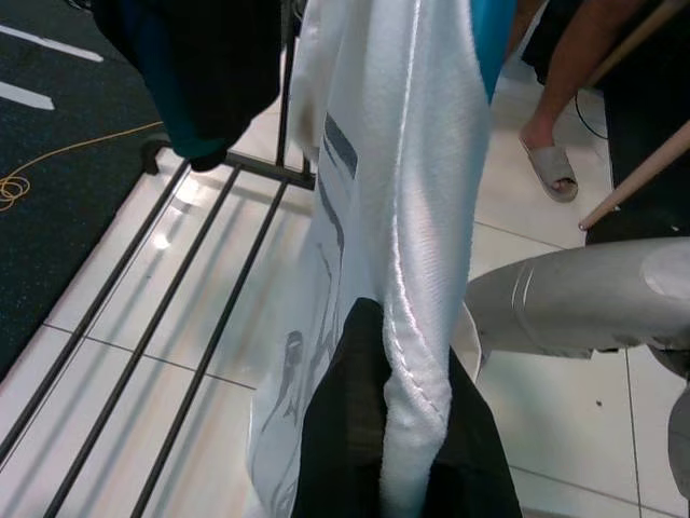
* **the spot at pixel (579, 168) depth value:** 121.4 cm
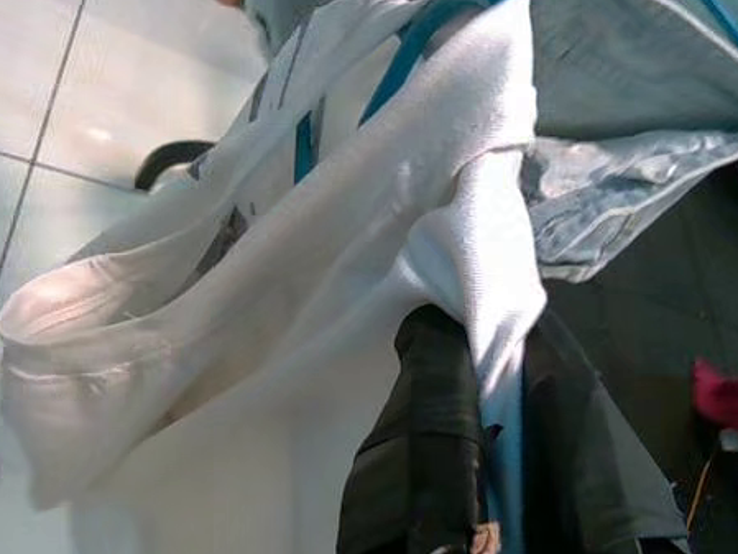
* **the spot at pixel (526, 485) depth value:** 7.1 cm
